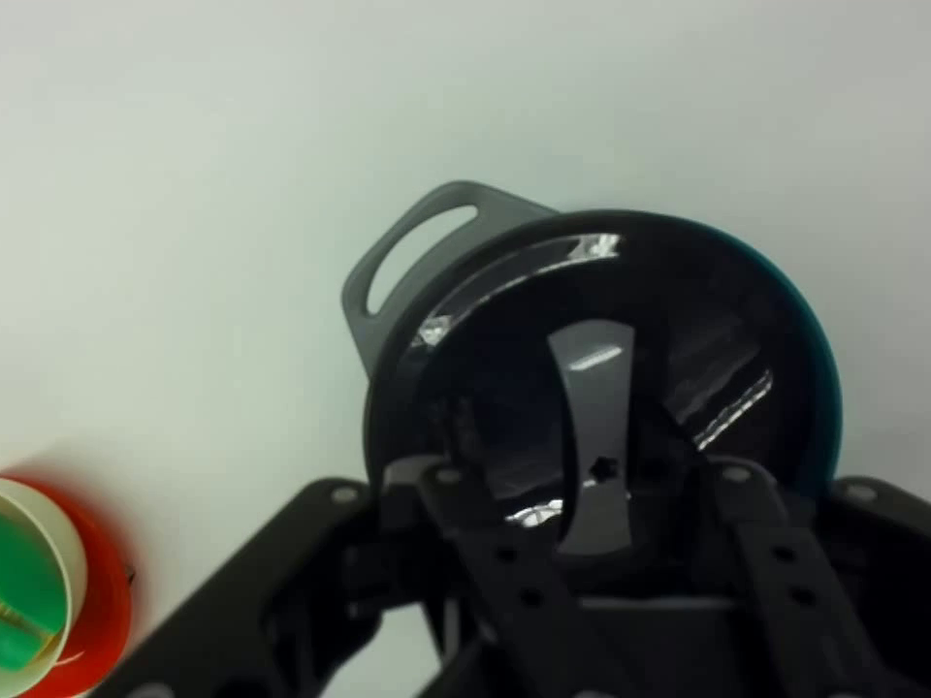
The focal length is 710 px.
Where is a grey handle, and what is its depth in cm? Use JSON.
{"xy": [504, 211], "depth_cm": 24.7}
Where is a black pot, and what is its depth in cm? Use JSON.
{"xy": [539, 274], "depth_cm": 15.7}
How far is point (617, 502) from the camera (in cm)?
16.1
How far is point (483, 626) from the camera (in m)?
0.088
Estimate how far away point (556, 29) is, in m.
0.236
